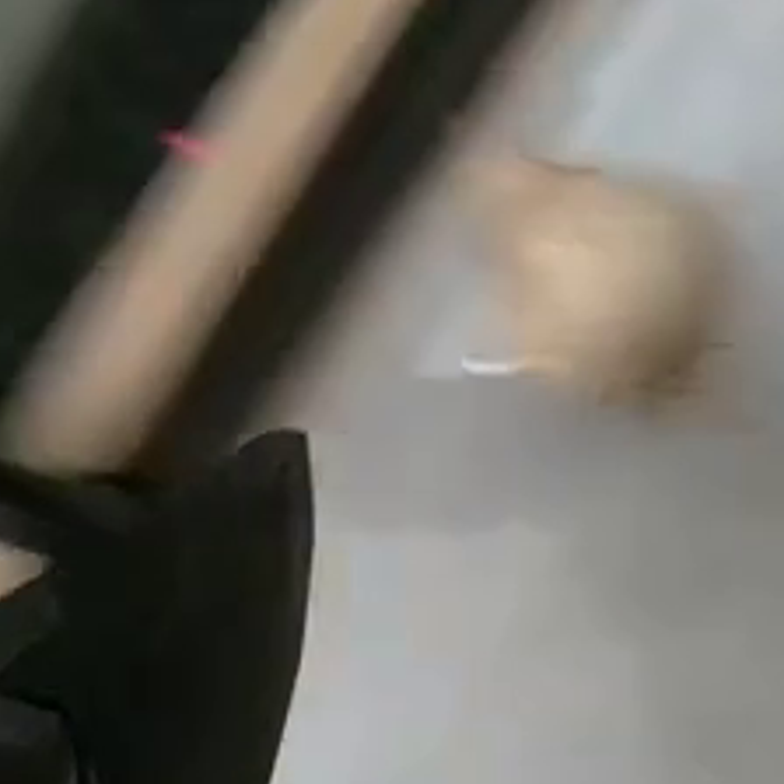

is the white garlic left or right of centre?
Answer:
right
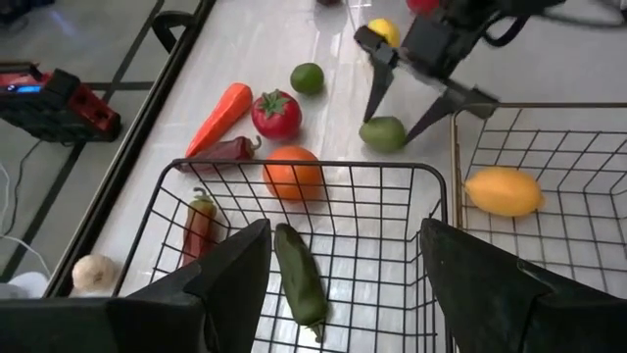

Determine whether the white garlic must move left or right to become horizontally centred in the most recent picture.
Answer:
right
